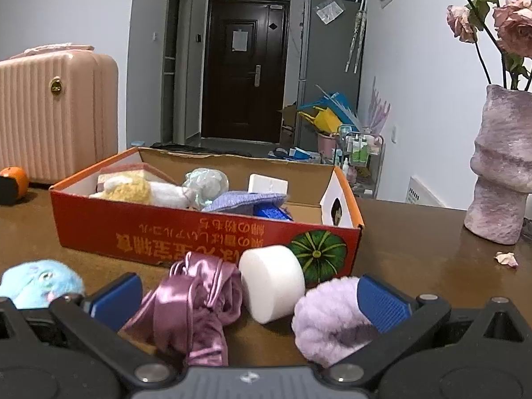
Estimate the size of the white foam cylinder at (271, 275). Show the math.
True size ≈ 5.8 cm
Edges: (266, 246), (280, 318)
Size in the image = √((280 - 266)² + (318 - 246)²) = 73 px
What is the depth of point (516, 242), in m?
0.420
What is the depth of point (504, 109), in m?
0.367
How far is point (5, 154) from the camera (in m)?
0.486
